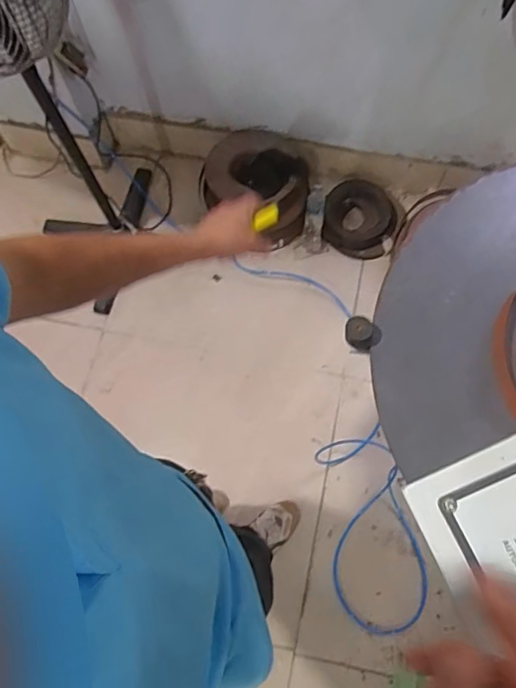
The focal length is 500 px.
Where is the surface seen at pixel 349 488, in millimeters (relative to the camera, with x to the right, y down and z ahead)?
(277, 438, 1475)

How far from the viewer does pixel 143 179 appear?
6.250 feet

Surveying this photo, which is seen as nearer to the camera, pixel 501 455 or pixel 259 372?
pixel 501 455

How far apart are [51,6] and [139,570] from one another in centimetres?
98.6

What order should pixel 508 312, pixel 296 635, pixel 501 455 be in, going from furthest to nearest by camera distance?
pixel 296 635
pixel 508 312
pixel 501 455

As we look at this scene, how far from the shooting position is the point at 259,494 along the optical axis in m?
1.491

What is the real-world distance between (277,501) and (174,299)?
757mm

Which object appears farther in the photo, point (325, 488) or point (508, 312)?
point (325, 488)

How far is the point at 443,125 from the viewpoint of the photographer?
1.550 m

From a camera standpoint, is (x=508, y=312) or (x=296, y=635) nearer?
(x=508, y=312)

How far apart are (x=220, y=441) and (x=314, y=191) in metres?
0.896

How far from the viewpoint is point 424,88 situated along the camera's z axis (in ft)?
4.870

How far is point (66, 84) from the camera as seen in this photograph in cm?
165.0

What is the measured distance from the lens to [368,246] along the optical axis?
5.672ft

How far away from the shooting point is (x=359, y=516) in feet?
4.748

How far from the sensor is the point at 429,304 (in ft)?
2.455

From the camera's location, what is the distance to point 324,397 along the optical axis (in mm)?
1591

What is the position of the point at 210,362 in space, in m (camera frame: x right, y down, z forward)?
(-0.155, 0.065, 1.665)

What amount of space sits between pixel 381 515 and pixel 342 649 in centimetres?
37.3

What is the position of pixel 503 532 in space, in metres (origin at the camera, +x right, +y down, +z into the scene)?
(0.167, 0.129, 0.327)

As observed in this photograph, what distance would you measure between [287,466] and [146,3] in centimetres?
138.8

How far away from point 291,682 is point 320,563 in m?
0.318

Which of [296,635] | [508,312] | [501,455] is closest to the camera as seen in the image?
[501,455]
